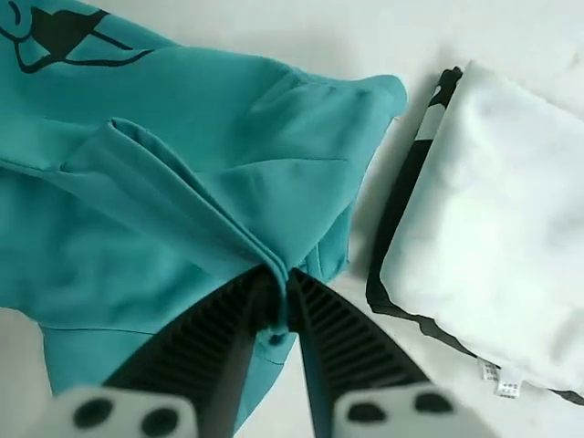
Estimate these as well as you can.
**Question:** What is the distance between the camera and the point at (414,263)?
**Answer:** roughly 8.0 inches

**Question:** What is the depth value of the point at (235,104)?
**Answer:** roughly 8.5 inches

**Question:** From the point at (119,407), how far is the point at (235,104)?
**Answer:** roughly 6.8 inches

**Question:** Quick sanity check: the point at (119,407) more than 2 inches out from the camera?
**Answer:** yes

